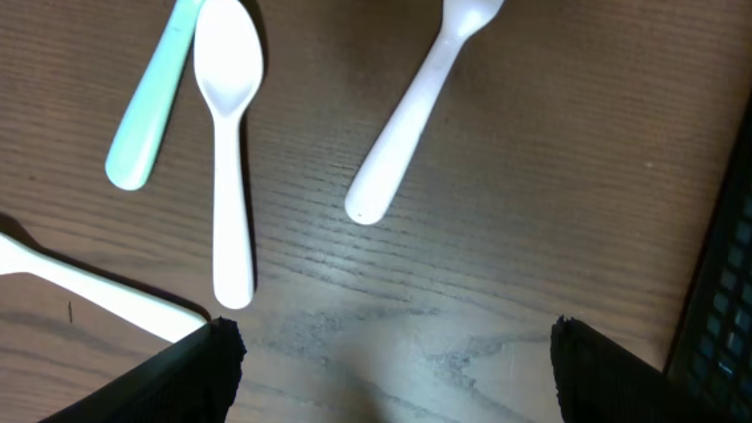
Prompt: After mirroring the image left-to-right, which would appear higher, the white serving spoon seen at 227,48 or the teal spoon seen at 139,141?
Response: the white serving spoon

Prompt: To bring the white serving spoon seen at 227,48 within the gripper's grasp, should the gripper travel toward the camera image's right side?
Response: no

Prompt: If the teal spoon seen at 139,141 were removed, would the number of items to the right of the gripper, from the camera's view, go down?
Response: no

Prompt: If the screen darkens row by row starting at the bottom, which of the white serving spoon seen at 227,48 or the teal spoon seen at 139,141 goes dark first?
Response: the teal spoon

Prompt: Should a rope on the white serving spoon seen at 227,48 be pulled leftwards to centre it in the frame?
Response: no

